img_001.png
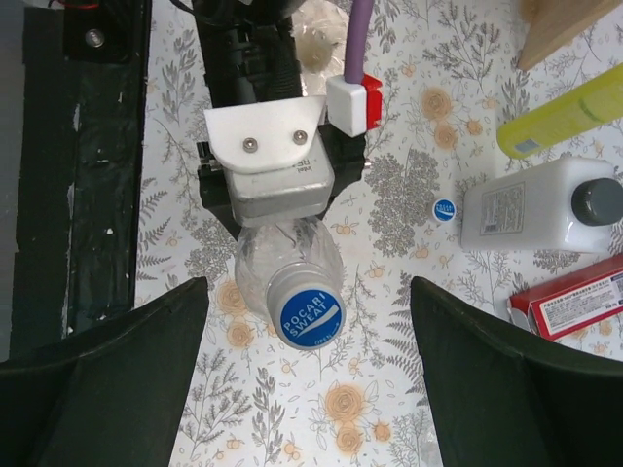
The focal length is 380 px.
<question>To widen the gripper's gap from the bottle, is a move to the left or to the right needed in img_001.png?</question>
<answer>left</answer>
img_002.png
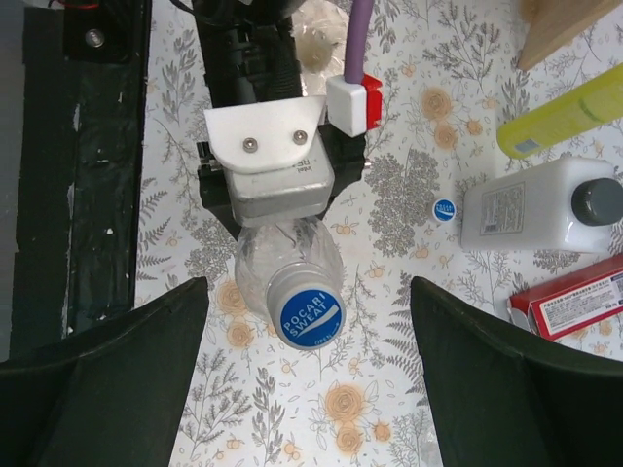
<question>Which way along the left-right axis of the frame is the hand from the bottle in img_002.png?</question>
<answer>left</answer>
